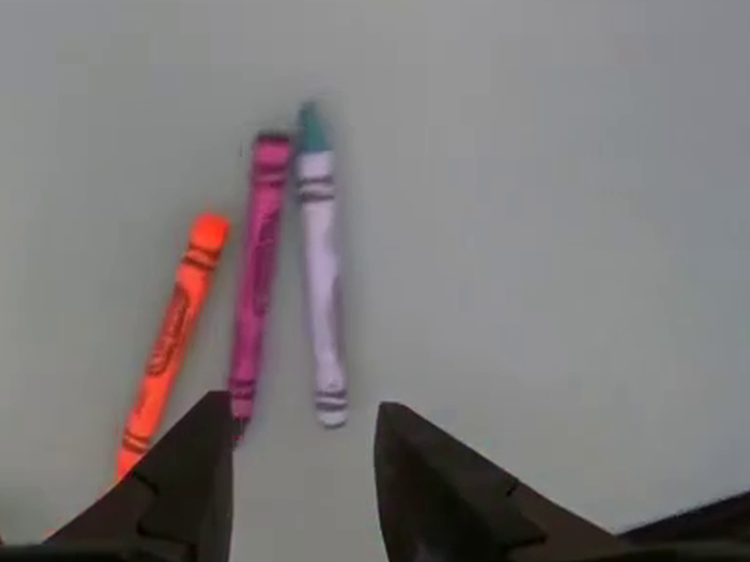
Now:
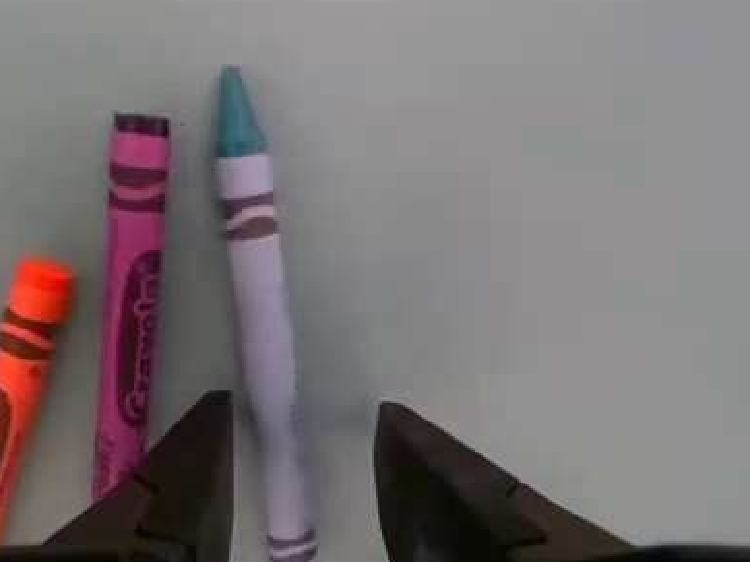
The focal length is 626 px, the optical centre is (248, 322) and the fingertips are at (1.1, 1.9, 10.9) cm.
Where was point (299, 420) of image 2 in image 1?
[337, 315]
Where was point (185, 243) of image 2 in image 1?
[289, 204]
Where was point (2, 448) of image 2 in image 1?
[183, 323]
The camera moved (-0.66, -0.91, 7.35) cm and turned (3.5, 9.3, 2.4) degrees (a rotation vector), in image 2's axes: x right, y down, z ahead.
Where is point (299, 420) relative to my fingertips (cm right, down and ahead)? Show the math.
Same point in image 1: (337, 315)
Lens distortion: small
Corrected for the turn = (337, 315) rotated by (-3.5, -9.3, -2.4) degrees = (235, 352)
Disparity in y = 352 - 420 = -68 px
Pixels from centre = 352 - 322 = 30 px
Depth = (focal length × move down - pixels from centre × move ahead) / disparity = (626 × (-0.91) - 30 × 7.35) / (-68) = (-569.66 - 220.5) / (-68) = -790.16 / (-68) = 11.6 cm
Right of the camera = (x - centre x) × depth / focal length = (299 - 248) × 11.6 / 626 = 0.9 cm
Down from the camera = (y - centre y) × depth / focal length = (420 - 322) × 11.6 / 626 = 1.8 cm
From the fingertips = (right, down, depth) - fingertips = (0.9, 1.8, 11.6) - (1.1, 1.9, 10.9) = (-0.2, -0.1, 0.7) cm
If I closed now, would that point be between the fingertips? maybe
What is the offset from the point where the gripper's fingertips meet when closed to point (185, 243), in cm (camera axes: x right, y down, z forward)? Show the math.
Same point in image 1: (289, 204)
Lens distortion: small
Corrected for the turn = (289, 204) rotated by (-3.5, -9.3, -2.4) degrees = (183, 243)
Disparity in x = 183 - 185 = -2 px, too small to triangulate
Depth ≈ 10.0 cm
Right of the camera = (x - centre x) × depth / focal length = (185 - 248) × 10.0 / 626 = -1.0 cm
Down from the camera = (y - centre y) × depth / focal length = (243 - 322) × 10.0 / 626 = -1.3 cm
From the fingertips = (right, down, depth) - fingertips = (-1.0, -1.3, 10.0) - (1.1, 1.9, 10.9) = (-2.1, -3.2, -0.9) cm
If I closed now, would that point be between the fingertips? no
